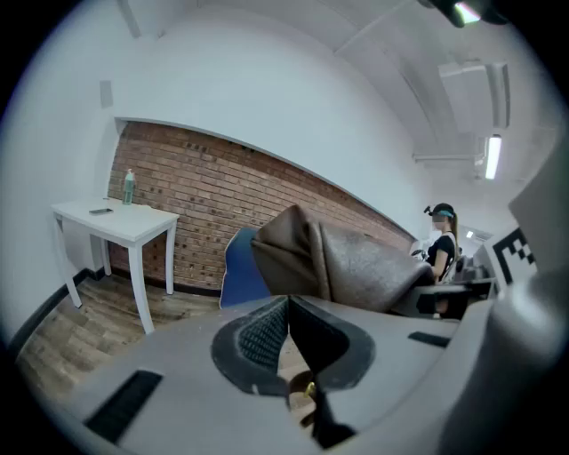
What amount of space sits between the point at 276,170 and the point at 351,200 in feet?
3.302

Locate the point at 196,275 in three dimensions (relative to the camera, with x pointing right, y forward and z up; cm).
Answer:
(-82.8, 108.5, -44.5)

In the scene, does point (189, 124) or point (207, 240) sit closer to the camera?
point (189, 124)

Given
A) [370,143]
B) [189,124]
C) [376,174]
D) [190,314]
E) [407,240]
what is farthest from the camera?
[407,240]

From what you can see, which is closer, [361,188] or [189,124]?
[189,124]

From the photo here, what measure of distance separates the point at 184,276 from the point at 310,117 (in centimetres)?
185.8

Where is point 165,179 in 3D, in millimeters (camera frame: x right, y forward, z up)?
(-954, 825, 389)

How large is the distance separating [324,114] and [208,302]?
2100mm

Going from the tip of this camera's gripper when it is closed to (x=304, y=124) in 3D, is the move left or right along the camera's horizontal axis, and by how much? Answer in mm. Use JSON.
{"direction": "right", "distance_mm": 157}

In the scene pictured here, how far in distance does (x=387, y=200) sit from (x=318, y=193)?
1134 millimetres

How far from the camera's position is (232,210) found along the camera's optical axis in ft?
3.568

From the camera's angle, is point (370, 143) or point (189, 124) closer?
point (189, 124)

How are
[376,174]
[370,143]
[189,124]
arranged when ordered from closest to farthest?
[189,124] < [370,143] < [376,174]

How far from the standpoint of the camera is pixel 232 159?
98.9 cm

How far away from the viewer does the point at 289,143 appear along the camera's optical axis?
98.5 cm

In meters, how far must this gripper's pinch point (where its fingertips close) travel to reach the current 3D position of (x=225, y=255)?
0.929

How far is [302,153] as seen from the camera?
1045 mm

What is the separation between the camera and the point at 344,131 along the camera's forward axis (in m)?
1.133

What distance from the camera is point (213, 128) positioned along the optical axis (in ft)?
2.497

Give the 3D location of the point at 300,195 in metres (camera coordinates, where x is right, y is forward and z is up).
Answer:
(0.152, 1.287, 0.311)

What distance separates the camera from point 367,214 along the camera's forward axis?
172.1 cm

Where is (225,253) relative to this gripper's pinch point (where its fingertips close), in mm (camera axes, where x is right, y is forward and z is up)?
(-438, 794, -134)

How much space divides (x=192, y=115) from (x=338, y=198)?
5.143ft

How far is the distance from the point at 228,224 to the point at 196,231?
0.290m

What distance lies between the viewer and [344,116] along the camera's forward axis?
1.091m

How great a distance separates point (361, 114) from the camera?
114.8 cm

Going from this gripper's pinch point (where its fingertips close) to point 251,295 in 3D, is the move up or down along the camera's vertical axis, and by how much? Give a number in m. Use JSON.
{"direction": "down", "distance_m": 0.501}
